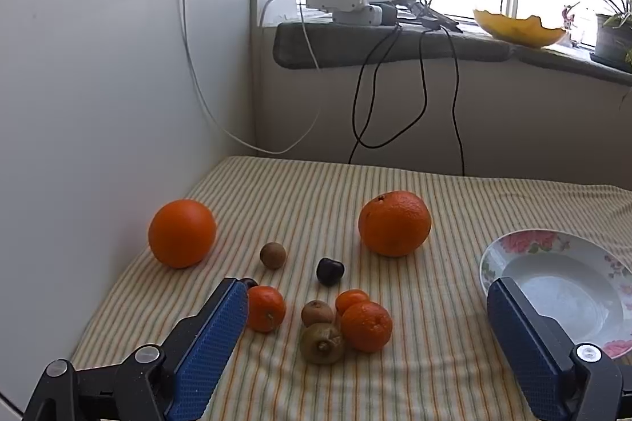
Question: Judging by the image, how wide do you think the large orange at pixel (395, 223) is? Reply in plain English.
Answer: Something like 7.0 cm.

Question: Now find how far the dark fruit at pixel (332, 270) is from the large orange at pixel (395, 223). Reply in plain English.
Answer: About 7.4 cm apart.

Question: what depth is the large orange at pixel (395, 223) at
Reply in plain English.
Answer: The large orange at pixel (395, 223) sits about 32.8 cm away.

